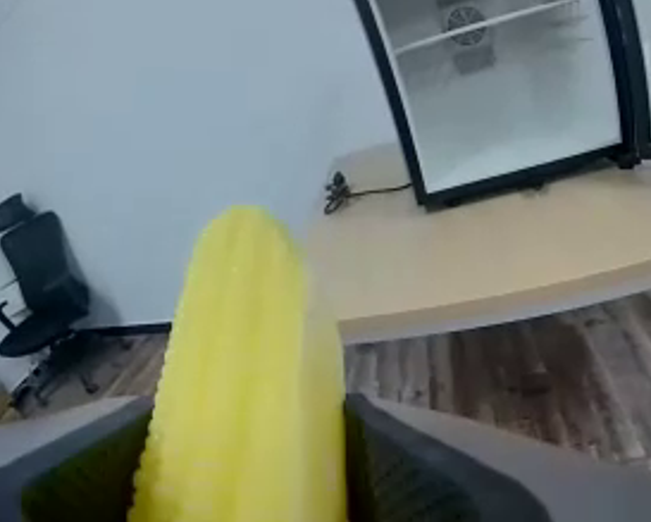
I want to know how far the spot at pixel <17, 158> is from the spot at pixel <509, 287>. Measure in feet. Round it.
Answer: 8 feet
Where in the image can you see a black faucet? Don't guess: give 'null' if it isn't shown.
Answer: null
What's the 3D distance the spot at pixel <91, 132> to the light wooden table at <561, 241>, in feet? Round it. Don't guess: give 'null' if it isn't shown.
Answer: 6 feet
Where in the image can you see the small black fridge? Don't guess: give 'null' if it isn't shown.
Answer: <490, 75>
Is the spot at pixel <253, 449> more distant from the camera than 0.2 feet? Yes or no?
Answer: yes
